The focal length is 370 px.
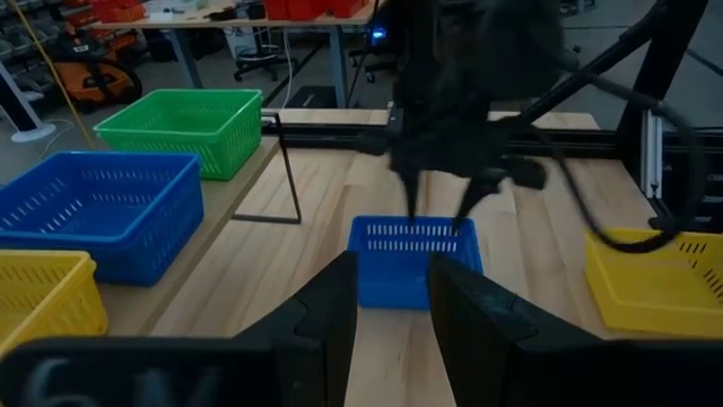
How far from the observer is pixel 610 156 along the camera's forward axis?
0.65 metres

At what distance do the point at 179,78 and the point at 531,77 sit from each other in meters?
3.85

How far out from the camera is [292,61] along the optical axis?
3.55 metres

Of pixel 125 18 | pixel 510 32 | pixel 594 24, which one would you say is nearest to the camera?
pixel 510 32

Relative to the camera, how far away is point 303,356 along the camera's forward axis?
4.6 centimetres

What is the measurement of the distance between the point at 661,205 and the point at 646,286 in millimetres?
185

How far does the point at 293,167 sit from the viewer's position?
0.69m

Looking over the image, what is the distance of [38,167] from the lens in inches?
12.56

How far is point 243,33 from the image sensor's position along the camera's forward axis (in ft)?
11.97

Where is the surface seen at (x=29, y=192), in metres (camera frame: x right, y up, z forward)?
(-0.290, 0.013, 0.314)

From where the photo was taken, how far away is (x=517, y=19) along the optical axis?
24.2cm

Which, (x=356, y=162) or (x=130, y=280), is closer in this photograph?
(x=130, y=280)

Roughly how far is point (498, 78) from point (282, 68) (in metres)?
3.65

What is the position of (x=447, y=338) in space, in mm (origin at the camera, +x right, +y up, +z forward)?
(20, -32, 88)

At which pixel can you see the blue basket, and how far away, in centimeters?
(412, 262), 46.3 centimeters

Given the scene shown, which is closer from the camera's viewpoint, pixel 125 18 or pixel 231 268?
pixel 231 268

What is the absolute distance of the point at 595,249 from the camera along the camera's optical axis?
427mm

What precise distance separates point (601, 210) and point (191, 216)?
1.827 feet
